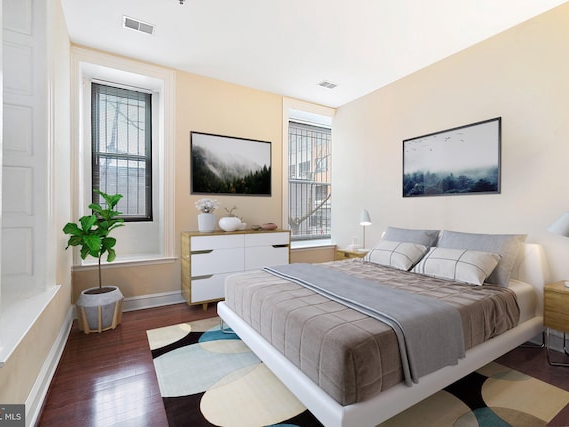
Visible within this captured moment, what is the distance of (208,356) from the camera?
89.8 inches

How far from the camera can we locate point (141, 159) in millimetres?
3730

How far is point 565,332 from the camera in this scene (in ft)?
7.28

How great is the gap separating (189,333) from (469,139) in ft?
11.7

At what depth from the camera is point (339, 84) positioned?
399 centimetres

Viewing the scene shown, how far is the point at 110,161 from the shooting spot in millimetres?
3519

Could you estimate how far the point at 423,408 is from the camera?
171 cm

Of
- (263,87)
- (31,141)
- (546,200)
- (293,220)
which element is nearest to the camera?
(31,141)

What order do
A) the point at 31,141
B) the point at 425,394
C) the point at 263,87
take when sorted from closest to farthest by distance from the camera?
the point at 425,394 → the point at 31,141 → the point at 263,87

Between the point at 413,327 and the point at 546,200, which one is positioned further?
the point at 546,200

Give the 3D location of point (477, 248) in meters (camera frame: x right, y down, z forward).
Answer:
(1.83, 0.33, 2.71)

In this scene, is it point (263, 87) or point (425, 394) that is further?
point (263, 87)

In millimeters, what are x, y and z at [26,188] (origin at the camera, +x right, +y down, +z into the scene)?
(-1810, -176, 1898)

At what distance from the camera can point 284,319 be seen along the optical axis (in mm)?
1801

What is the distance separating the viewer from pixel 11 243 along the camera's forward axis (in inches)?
72.5

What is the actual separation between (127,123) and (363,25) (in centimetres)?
306

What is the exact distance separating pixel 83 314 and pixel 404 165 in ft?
13.3

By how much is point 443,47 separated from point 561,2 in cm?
90

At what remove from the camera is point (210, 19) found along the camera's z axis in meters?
2.63

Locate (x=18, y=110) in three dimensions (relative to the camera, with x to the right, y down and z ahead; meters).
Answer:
(-1.86, -0.72, 1.89)

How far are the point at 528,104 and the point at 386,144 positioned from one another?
1.57m

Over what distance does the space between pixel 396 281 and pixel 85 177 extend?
3.65 m

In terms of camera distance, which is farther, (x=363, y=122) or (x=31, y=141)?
(x=363, y=122)
